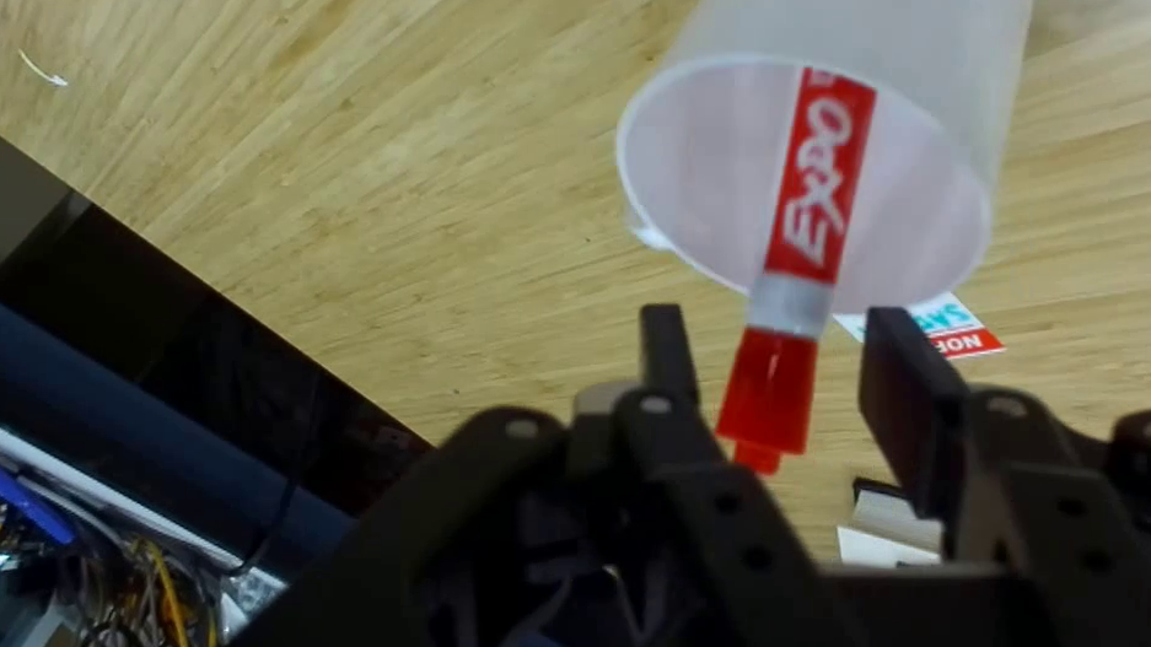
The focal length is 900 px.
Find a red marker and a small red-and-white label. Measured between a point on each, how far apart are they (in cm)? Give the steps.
Red marker: at (789, 298), depth ~ 17.3 cm
Small red-and-white label: at (832, 120), depth ~ 17.2 cm
Offset in the image plane ~ 3.5 cm
Depth offset = 17.3 - 17.2 = 0.1 cm
Total distance = sqrt(offset in the image plane**2 + depth offset**2) = sqrt(3.5**2 + 0.1**2) = 3.5 cm
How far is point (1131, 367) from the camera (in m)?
0.306
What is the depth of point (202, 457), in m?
0.740
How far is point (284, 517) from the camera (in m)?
0.763
